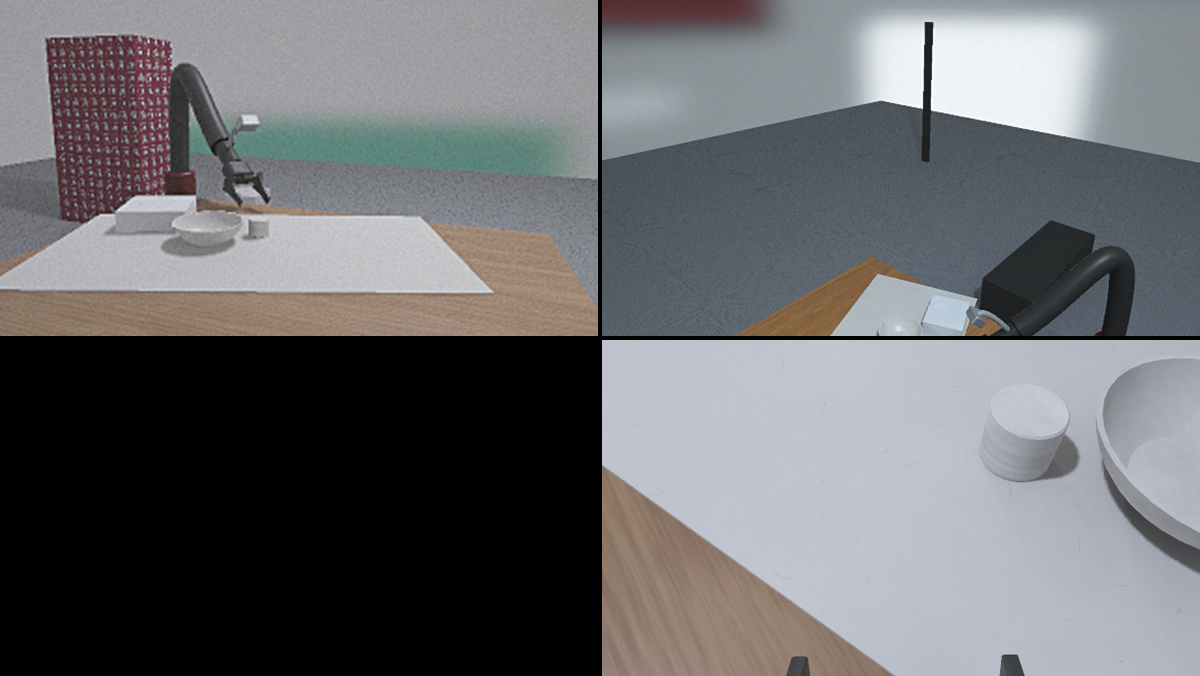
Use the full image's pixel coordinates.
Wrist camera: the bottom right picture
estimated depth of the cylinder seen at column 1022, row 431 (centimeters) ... 20.6
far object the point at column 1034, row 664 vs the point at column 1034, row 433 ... point at column 1034, row 433
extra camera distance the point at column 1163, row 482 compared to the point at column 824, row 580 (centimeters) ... 3.5
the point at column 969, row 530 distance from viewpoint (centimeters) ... 21.2
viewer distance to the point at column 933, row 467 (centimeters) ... 23.4
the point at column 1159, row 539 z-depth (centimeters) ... 21.4
